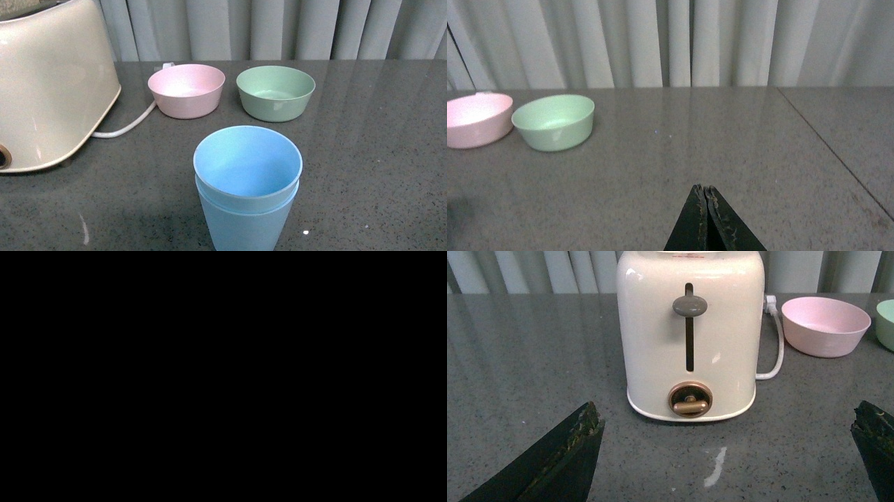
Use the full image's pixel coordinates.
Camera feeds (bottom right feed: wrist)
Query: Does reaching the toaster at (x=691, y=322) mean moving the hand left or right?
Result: left
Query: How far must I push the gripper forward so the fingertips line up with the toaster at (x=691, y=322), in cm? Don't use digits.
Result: thirteen centimetres
